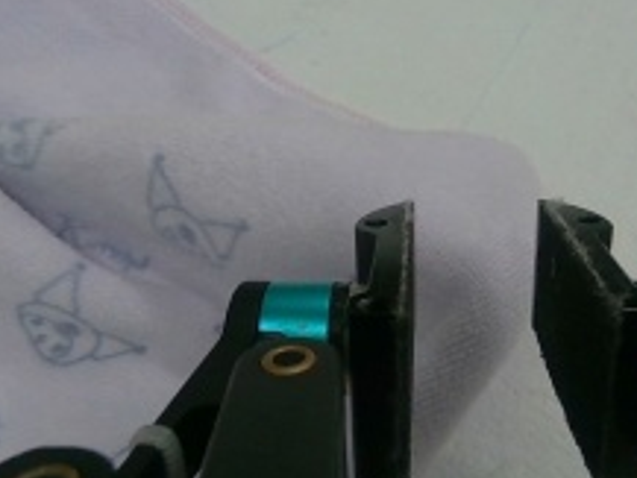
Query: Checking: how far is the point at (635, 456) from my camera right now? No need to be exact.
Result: I'd estimate 7 cm.
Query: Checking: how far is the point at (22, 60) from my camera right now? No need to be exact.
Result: I'd estimate 21 cm.
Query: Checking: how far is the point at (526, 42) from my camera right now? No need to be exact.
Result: I'd estimate 22 cm.
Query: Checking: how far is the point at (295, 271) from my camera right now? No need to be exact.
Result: I'd estimate 16 cm.
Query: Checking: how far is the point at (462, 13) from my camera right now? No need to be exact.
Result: I'd estimate 23 cm.
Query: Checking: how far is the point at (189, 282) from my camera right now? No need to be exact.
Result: I'd estimate 17 cm.
